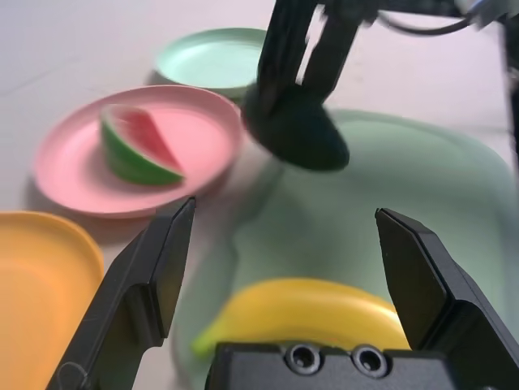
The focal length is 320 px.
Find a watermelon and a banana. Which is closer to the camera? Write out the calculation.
Watermelon: pixel (138, 154), depth ≈ 27.7 cm
Banana: pixel (314, 310), depth ≈ 17.9 cm
Compare the depths: 17.9 < 27.7
Closer: banana
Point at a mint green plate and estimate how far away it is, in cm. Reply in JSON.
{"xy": [215, 60], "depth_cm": 46.5}
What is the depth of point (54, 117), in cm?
38.0
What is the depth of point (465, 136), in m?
0.341
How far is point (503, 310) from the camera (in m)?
0.210
